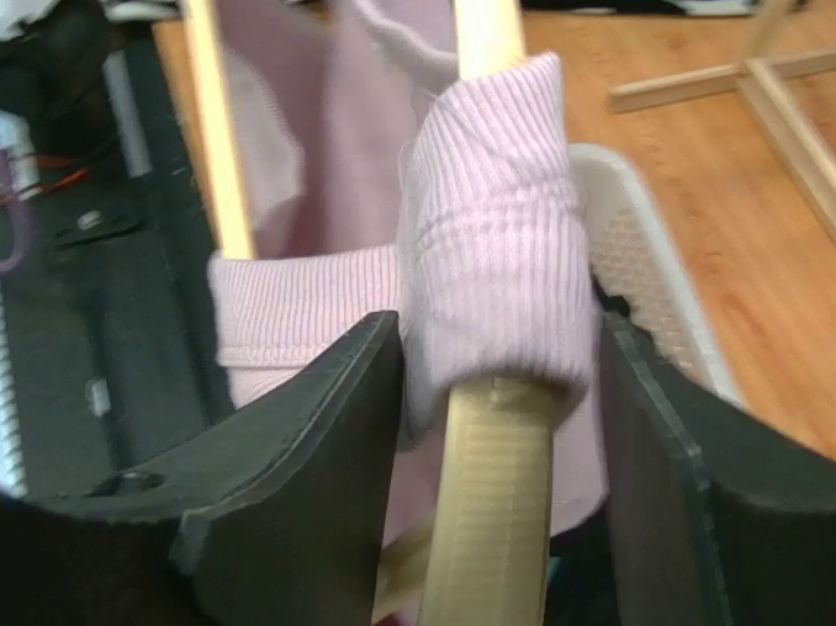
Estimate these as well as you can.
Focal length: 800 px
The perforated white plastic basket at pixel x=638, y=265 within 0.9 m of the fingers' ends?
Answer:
yes
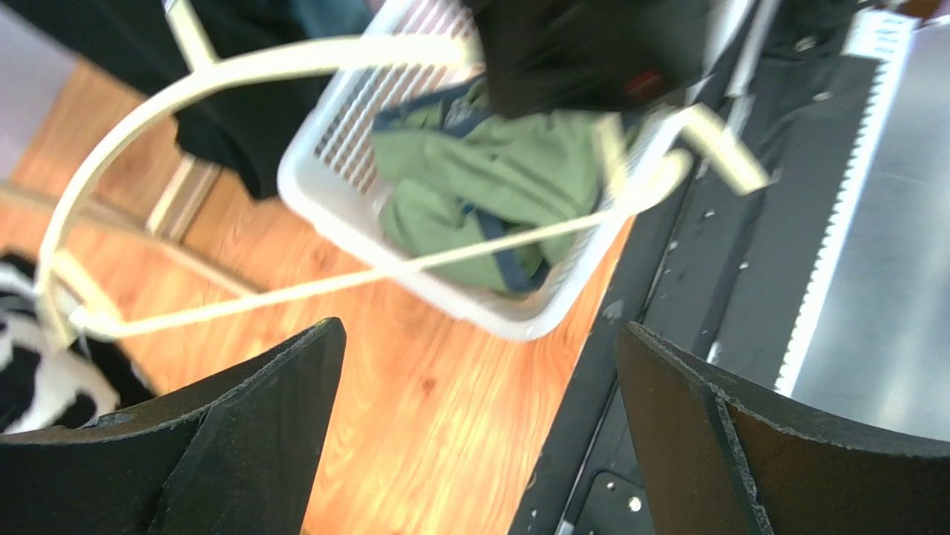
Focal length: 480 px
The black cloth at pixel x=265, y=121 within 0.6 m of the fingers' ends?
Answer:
yes
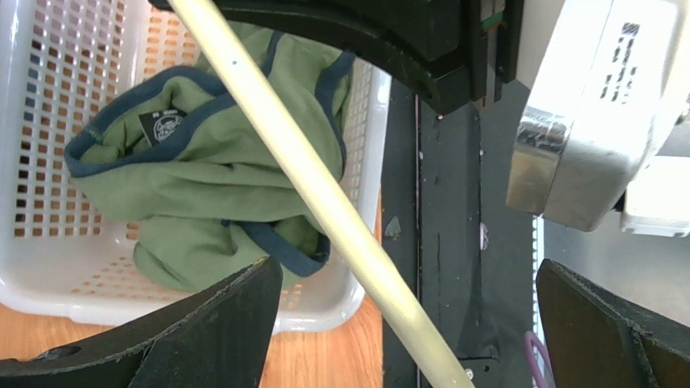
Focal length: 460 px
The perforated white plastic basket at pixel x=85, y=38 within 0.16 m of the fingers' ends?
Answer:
no
